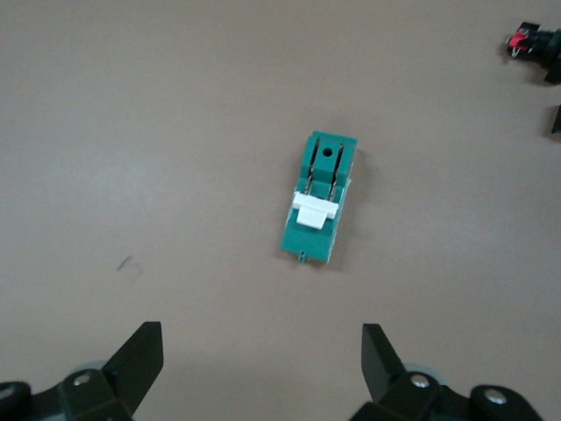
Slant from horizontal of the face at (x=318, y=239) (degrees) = 2
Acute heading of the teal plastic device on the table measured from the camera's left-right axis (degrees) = 73
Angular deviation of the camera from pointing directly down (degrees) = 16
